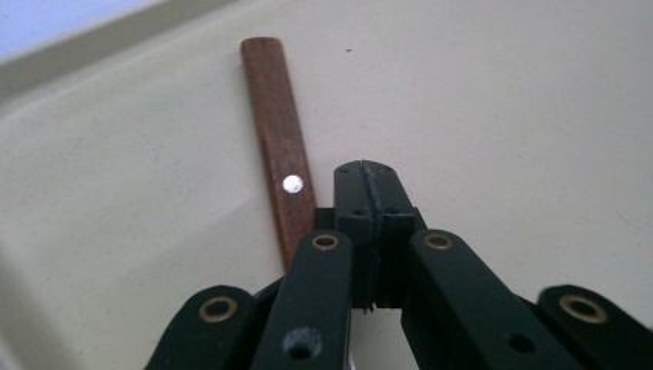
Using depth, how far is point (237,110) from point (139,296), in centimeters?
7.1 centimeters.
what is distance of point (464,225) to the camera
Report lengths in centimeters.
12.8 centimeters.
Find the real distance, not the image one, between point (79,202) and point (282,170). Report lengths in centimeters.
6.4 centimeters.
